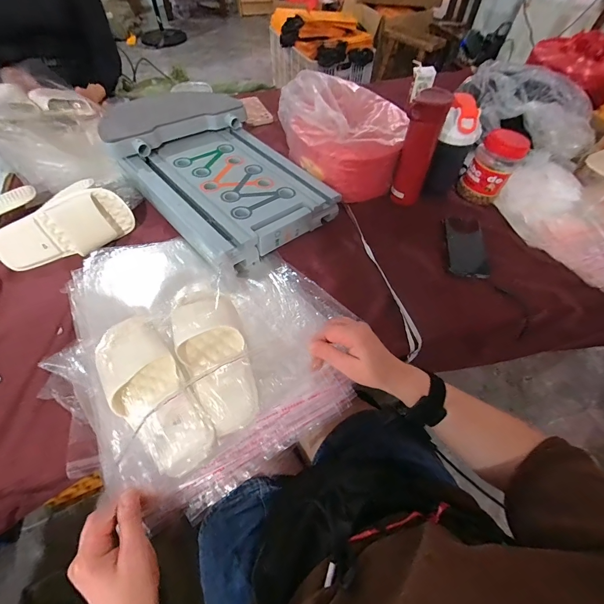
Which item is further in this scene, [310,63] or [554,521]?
[310,63]

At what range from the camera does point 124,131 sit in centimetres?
68.8

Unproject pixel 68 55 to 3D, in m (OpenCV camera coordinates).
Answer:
(-0.789, -0.832, 1.073)

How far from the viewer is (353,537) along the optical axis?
0.373 metres

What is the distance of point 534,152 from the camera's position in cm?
88.2

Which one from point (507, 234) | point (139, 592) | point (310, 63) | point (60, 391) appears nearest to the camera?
point (139, 592)

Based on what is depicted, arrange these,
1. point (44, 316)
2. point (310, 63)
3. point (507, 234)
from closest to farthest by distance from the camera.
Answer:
1. point (44, 316)
2. point (507, 234)
3. point (310, 63)

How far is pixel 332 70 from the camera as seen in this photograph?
2.262m

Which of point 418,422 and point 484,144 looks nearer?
point 418,422

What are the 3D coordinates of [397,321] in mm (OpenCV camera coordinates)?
(166, 33, 551)

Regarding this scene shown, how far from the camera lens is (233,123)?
2.602 feet

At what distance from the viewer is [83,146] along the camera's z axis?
0.739m

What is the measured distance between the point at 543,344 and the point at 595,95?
903 mm

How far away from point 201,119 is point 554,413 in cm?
164.3

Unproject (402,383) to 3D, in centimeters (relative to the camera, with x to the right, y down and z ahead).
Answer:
(13.1, 10.7, 41.5)

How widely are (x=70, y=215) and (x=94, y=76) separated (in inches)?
35.47

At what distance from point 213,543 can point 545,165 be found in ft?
3.672

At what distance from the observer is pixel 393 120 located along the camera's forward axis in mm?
735

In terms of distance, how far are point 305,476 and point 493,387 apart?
1.184m

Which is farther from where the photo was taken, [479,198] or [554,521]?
[479,198]

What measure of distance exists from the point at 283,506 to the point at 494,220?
741 millimetres

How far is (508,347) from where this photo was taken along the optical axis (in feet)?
2.414

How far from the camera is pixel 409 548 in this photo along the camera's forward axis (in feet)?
1.147
